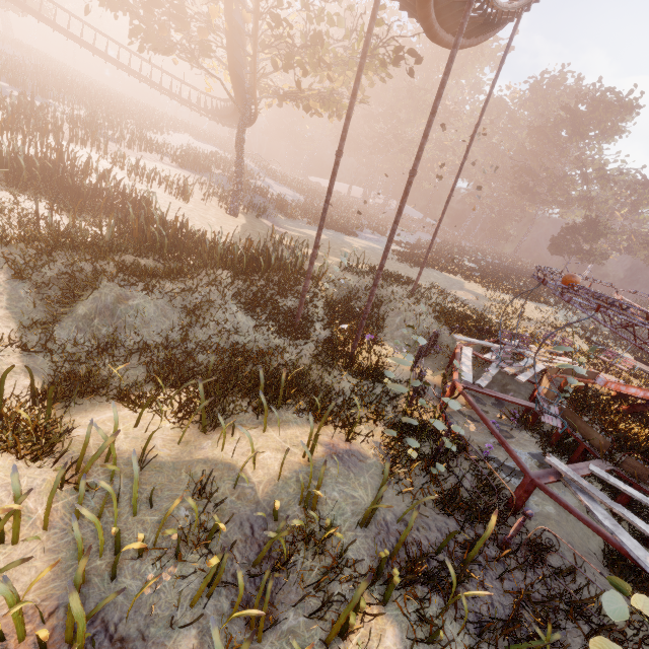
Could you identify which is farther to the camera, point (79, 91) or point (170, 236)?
point (79, 91)

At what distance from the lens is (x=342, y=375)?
9.20m

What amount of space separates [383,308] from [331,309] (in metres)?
3.40

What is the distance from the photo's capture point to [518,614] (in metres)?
4.66

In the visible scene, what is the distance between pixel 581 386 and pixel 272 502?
12.1m

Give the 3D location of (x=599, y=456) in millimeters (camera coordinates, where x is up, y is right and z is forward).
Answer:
(-3012, 6267, 7387)

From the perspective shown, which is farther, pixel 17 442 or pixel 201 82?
pixel 201 82

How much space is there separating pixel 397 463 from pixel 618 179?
6856 cm

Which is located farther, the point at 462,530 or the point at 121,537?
the point at 462,530

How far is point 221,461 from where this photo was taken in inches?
232

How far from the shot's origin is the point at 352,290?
15664mm

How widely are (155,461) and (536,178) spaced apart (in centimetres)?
6260

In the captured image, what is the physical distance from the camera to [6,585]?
296 centimetres

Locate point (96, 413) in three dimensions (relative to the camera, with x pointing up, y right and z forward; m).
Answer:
(-1.70, -4.36, 6.21)

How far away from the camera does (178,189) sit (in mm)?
18766

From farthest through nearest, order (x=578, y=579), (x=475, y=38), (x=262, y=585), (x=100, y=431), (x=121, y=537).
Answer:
(x=475, y=38), (x=578, y=579), (x=100, y=431), (x=121, y=537), (x=262, y=585)

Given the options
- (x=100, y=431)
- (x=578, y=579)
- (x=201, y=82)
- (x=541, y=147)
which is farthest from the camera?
(x=201, y=82)

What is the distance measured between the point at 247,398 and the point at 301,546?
347 cm

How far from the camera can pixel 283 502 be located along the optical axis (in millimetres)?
5375

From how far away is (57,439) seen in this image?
4945mm

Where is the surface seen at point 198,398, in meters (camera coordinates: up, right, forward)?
(-1.61, -2.77, 7.11)

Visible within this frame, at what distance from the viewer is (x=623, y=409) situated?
1108 cm

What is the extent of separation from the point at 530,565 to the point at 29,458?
307 inches
